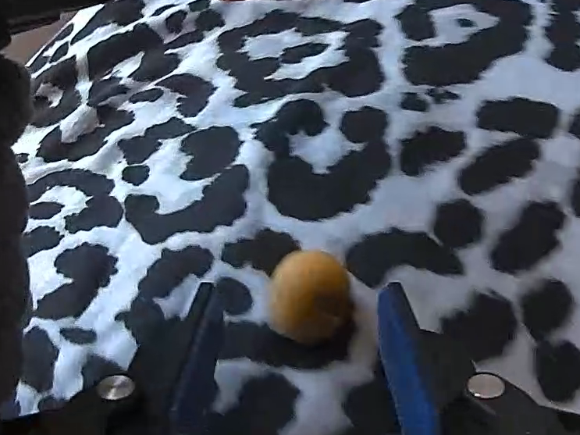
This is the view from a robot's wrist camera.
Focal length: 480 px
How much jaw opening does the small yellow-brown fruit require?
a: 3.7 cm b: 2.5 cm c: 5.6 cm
b
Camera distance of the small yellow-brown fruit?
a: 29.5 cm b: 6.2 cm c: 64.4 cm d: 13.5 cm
d
